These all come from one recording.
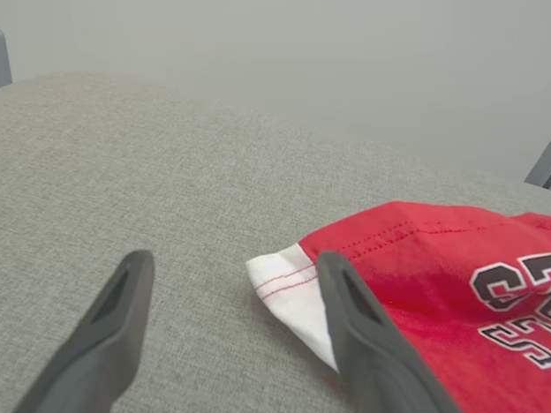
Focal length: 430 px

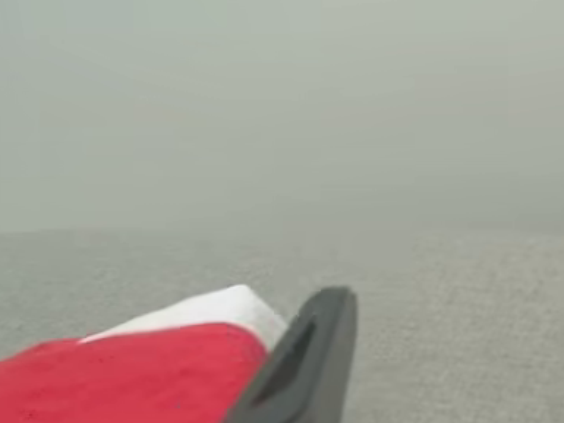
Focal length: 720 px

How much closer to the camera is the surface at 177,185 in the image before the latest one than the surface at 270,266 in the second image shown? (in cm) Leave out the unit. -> 12.4
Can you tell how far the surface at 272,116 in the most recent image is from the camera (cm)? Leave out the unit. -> 75.9
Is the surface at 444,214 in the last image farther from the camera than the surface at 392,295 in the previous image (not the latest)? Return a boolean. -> True
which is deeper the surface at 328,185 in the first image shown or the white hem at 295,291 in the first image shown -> surface at 328,185 in the first image shown
